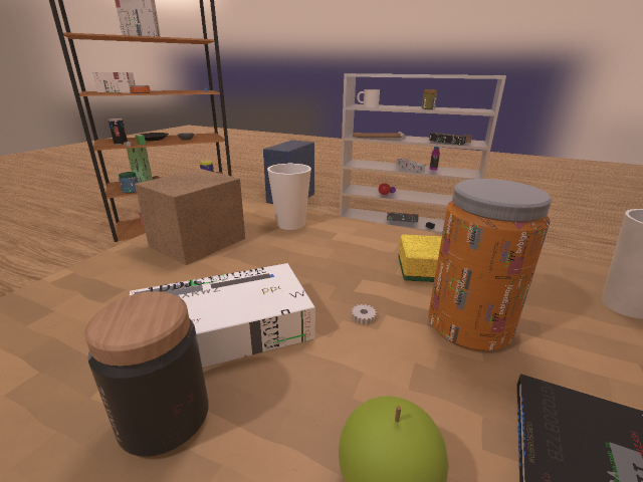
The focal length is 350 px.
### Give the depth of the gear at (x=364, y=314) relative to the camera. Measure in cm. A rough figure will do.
37 centimeters

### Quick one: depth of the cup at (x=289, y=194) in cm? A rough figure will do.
55 centimeters

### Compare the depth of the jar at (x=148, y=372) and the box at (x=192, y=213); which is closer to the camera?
the jar

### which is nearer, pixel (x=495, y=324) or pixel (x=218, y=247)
pixel (x=495, y=324)

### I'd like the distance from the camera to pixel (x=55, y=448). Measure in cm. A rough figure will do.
24 centimeters

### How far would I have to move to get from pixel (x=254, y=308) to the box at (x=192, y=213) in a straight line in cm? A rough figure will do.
20 centimeters

